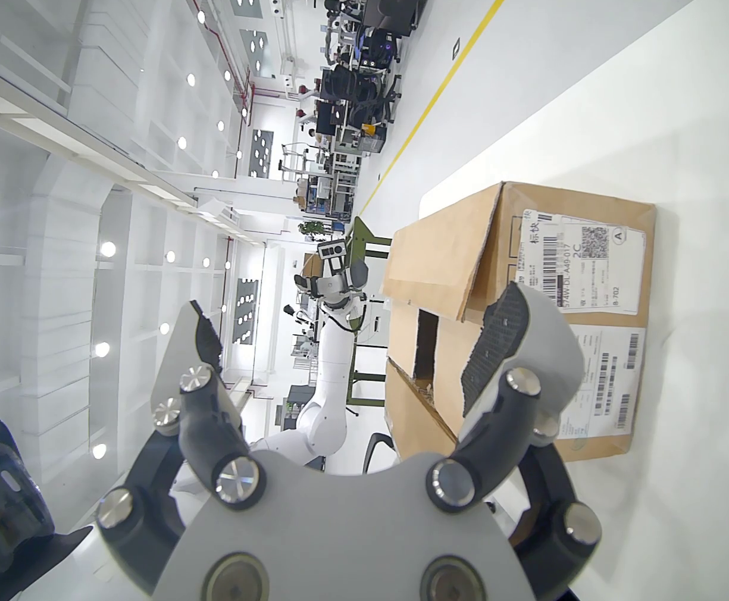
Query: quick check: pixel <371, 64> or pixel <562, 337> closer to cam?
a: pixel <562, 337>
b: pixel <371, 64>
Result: a
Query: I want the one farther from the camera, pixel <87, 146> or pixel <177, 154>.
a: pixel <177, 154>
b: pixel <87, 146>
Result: a
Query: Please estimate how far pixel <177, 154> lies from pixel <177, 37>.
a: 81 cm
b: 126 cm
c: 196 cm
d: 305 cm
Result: c
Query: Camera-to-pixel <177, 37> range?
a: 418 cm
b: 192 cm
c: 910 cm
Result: a
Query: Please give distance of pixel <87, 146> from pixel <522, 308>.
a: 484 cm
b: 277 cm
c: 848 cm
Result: a
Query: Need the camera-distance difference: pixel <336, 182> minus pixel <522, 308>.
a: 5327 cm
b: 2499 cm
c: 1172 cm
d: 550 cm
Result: d
